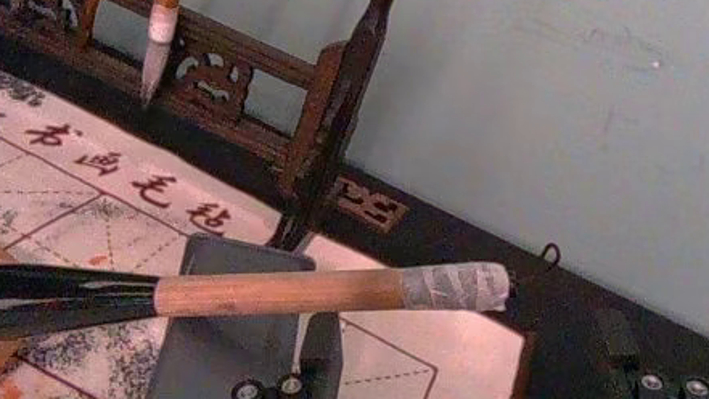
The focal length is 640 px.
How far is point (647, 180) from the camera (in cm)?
40.9
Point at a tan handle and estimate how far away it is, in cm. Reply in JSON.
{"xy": [476, 283], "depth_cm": 19.5}
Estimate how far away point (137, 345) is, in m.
0.27
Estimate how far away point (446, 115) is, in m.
0.43
